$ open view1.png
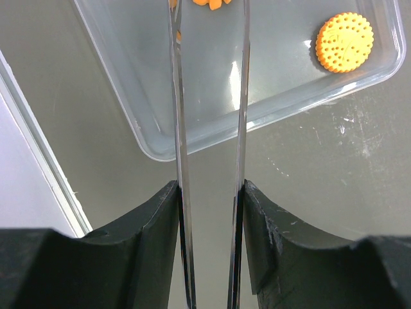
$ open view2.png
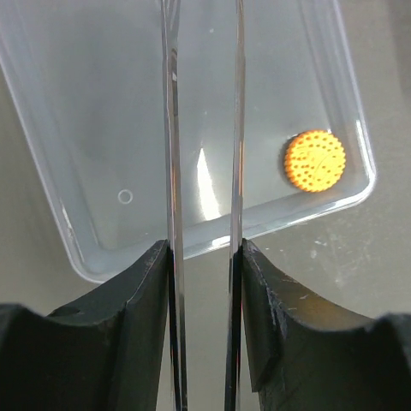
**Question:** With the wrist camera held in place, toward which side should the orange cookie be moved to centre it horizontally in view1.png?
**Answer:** left

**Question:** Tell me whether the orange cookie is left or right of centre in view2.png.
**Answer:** right

